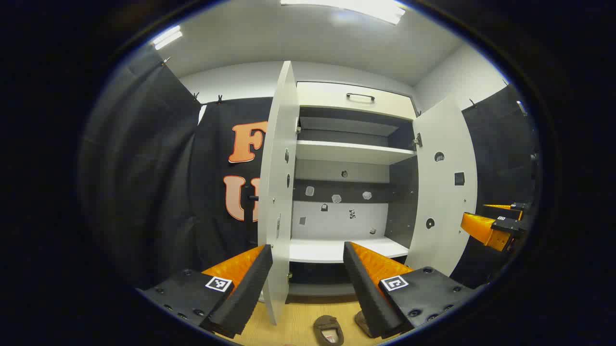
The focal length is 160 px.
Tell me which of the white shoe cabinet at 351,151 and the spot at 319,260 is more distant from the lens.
white shoe cabinet at 351,151
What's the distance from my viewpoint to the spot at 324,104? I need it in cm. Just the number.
53.3
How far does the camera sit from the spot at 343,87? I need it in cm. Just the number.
55.0
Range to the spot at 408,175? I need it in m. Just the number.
0.562
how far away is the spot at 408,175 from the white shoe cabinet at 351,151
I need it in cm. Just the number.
28.4
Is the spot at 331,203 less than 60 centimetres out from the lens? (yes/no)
no
